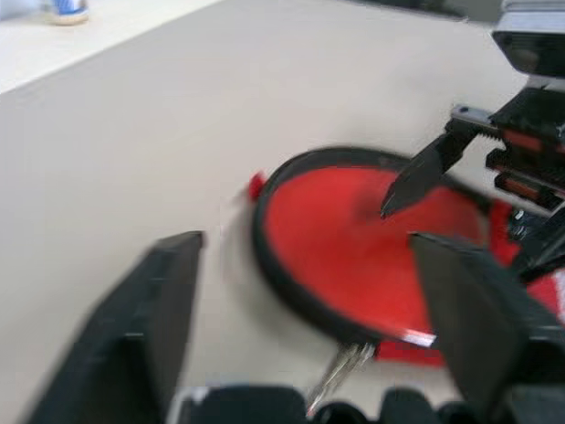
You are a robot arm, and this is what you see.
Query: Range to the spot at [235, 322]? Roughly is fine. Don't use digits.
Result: Nineteen centimetres.
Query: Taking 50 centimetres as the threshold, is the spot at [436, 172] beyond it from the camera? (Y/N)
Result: N.
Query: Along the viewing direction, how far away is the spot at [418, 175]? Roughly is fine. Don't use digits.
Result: Twenty-one centimetres.
